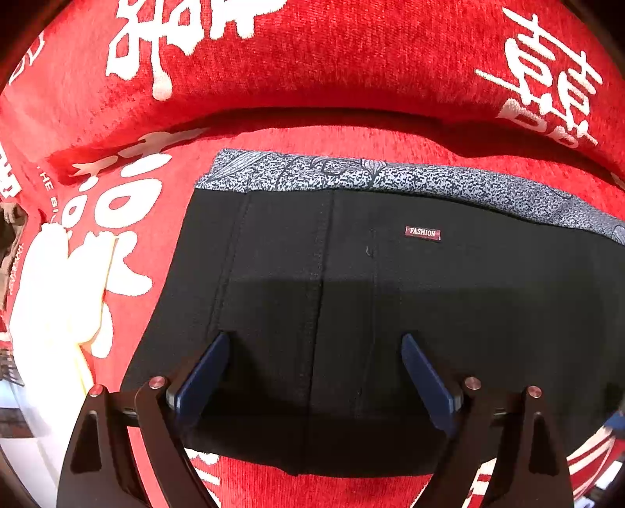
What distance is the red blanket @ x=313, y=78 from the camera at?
Looking through the camera, the red blanket @ x=313, y=78 is about 5.8 in away.
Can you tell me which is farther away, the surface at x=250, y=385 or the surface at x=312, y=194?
Between the surface at x=250, y=385 and the surface at x=312, y=194, the greater distance from the camera belongs to the surface at x=312, y=194.
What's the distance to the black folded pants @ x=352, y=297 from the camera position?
Relative to the camera, the black folded pants @ x=352, y=297 sits at a depth of 4.4 in.
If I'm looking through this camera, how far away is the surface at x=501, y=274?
The range from the camera to the surface at x=501, y=274 is 4.4 in.
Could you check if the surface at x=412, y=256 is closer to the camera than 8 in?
yes
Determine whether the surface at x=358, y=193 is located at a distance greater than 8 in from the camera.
no
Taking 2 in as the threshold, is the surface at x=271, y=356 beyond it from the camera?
yes
